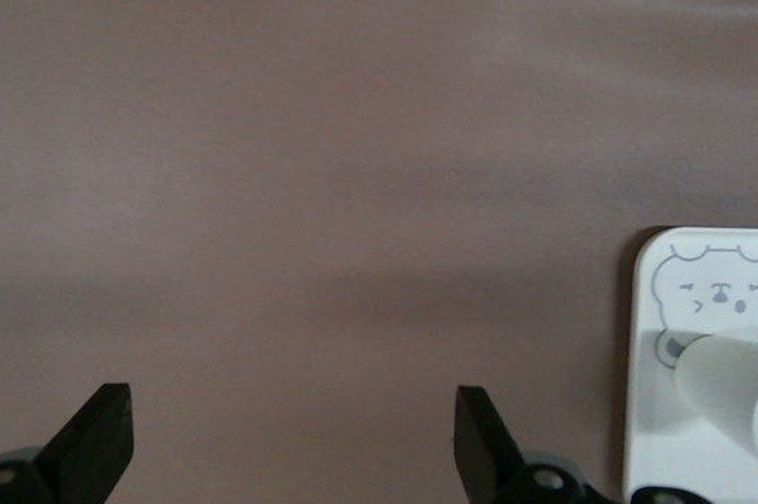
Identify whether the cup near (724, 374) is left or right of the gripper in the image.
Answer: right
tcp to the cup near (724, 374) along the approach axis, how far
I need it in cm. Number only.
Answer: 17.7
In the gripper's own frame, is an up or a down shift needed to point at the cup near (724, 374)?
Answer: down
